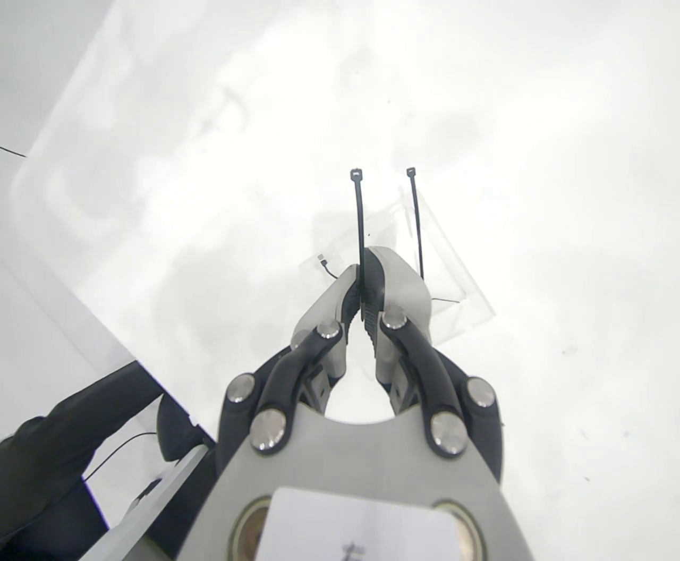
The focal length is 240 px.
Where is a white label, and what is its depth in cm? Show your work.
Position in the image: (308, 525)
Edge pixels: (265, 524), (456, 524)
Apparent size = 456 - 265 = 191 px
True size: about 3.5 cm
Depth = focal length * true size / apparent size = 240 * 3.5 / 191 = 4.4 cm
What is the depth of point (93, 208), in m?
0.22
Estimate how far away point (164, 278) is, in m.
0.22
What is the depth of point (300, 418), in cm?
6.2
